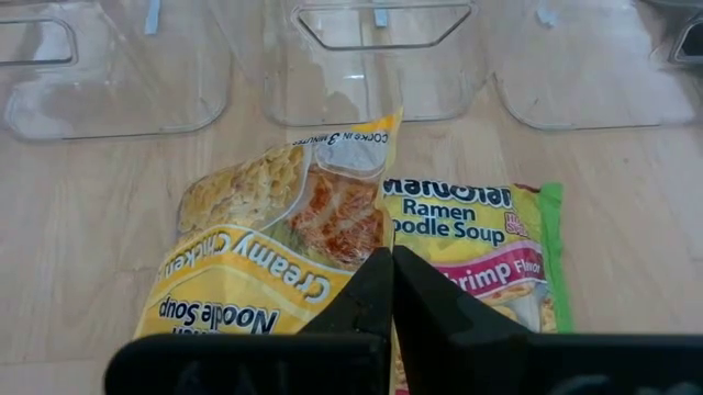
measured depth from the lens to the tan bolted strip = Not found
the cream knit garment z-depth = Not in the image
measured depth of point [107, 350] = 17.5 cm
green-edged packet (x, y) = [472, 237]
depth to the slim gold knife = Not in view
